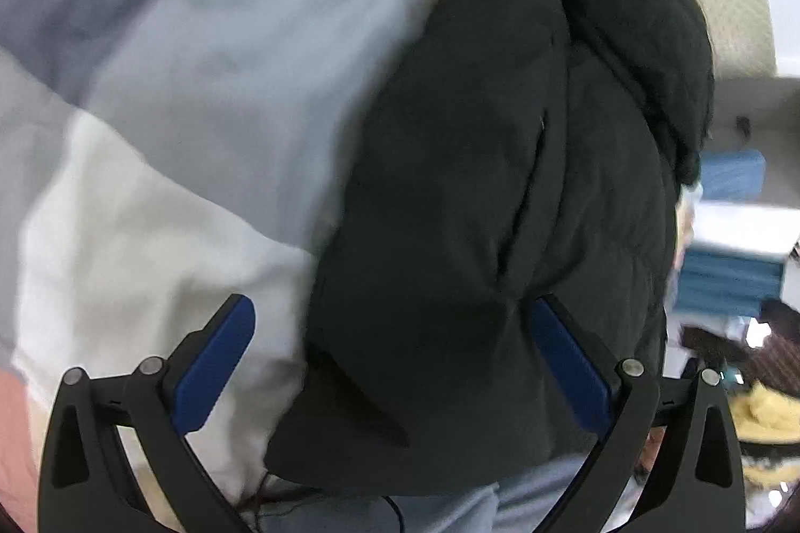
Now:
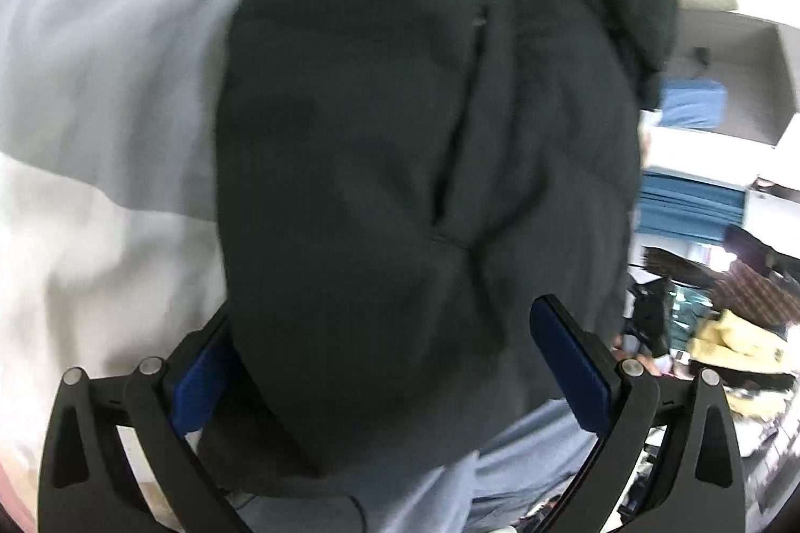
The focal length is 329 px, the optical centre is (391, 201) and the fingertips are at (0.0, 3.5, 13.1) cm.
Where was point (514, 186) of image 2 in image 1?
[558, 256]
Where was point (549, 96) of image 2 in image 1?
[591, 184]
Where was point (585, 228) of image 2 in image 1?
[615, 297]
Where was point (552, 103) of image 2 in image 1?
[593, 189]
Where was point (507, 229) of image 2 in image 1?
[550, 288]
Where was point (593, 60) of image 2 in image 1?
[632, 146]
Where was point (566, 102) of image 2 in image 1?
[604, 187]
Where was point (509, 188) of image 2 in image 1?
[553, 257]
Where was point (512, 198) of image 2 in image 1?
[555, 265]
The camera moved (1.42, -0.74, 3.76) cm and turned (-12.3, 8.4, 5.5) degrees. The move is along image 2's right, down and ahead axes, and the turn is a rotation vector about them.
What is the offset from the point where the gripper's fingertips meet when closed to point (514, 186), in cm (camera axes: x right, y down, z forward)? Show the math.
Match in image 1: (558, 256)
Lens distortion: too large to triangulate
Estimated depth ≈ 12.9 cm
Right of the camera ≈ 5.1 cm
Down from the camera ≈ -0.6 cm
From the fingertips = (right, down, depth) - fingertips = (5.1, -0.6, 12.9) - (0.0, 3.5, 13.1) = (5.1, -4.1, -0.2) cm
Between the fingers? no
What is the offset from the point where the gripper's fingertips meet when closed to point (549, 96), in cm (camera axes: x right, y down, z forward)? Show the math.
Match in image 1: (591, 184)
Lens distortion: too large to triangulate
Estimated depth ≈ 13.8 cm
Right of the camera ≈ 7.5 cm
Down from the camera ≈ -5.0 cm
From the fingertips = (right, down, depth) - fingertips = (7.5, -5.0, 13.8) - (0.0, 3.5, 13.1) = (7.5, -8.5, 0.7) cm
Between the fingers? no
